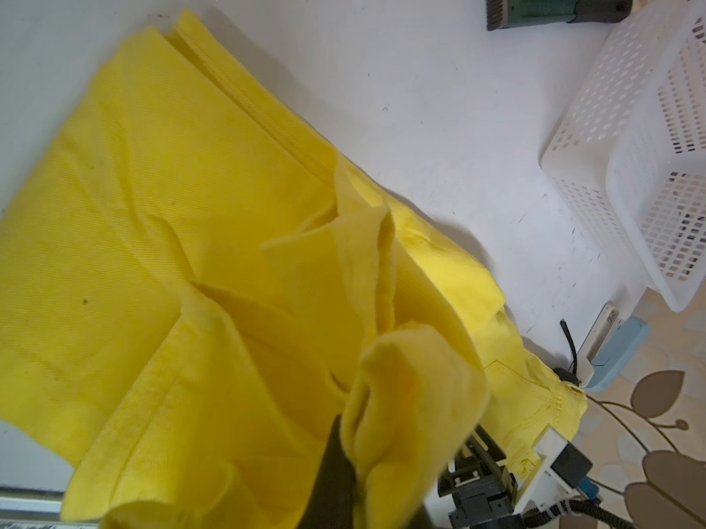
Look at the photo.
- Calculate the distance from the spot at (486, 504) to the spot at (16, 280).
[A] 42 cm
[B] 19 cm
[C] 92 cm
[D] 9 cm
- A
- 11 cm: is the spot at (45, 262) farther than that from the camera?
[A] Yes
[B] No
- A
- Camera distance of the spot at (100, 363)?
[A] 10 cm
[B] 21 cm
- B
